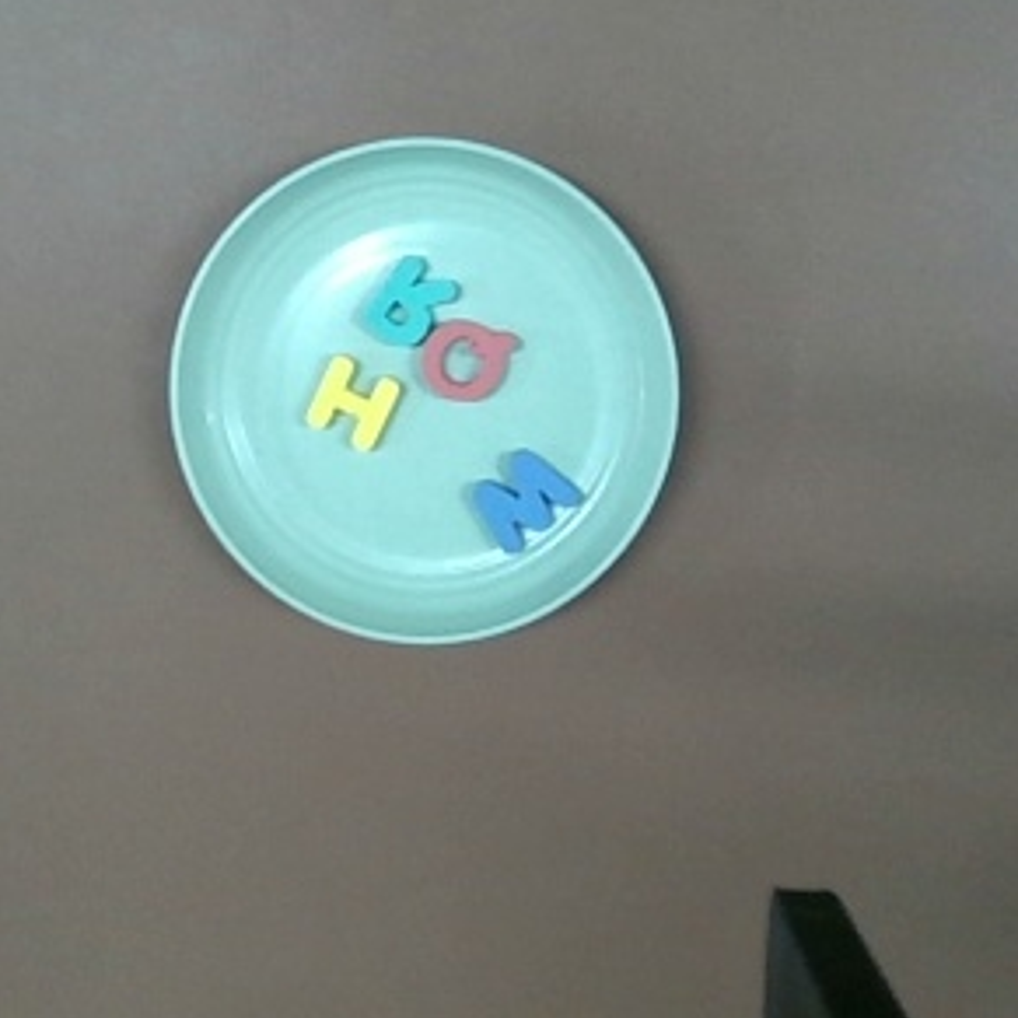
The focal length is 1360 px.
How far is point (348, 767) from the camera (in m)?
0.584
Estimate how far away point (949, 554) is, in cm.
55.9
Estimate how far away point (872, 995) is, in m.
0.126
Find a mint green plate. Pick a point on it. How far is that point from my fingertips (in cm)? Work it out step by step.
Where the fingertips would meet: pixel (370, 958), depth ≈ 16.4 cm
Mint green plate: pixel (379, 543), depth ≈ 56.0 cm
Forward = object depth − fingertip depth = 56.0 − 16.4 = 39.6 cm
Right of the fingertips ≈ -2.1 cm
Down from the fingertips ≈ -2.2 cm
Total distance = √(forward² + right² + down²) = √(39.6² + (-2.1)² + (-2.2)²) = 39.7 cm
